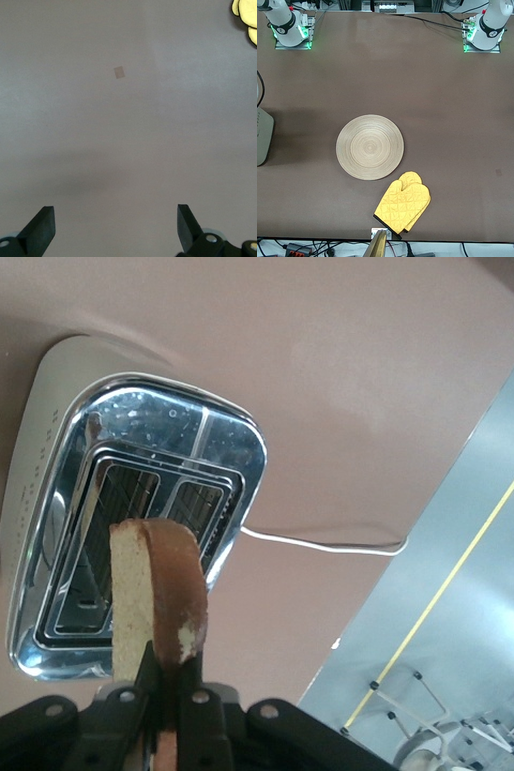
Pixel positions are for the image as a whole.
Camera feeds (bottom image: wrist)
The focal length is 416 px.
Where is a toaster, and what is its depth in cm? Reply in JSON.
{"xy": [132, 487], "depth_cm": 27.8}
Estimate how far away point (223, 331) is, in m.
0.437
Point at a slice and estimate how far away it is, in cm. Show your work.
Position in the image: (153, 594)
Edges: (157, 517), (161, 666)
Span in the image = √((161 - 157)² + (666 - 517)²) = 149 px
Physical span ≈ 5.6 cm
Distance from the camera = focal length · physical span / span in the image = 416 · 5.6 / 149 = 15.6 cm
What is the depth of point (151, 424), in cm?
25.8
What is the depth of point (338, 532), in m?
0.683
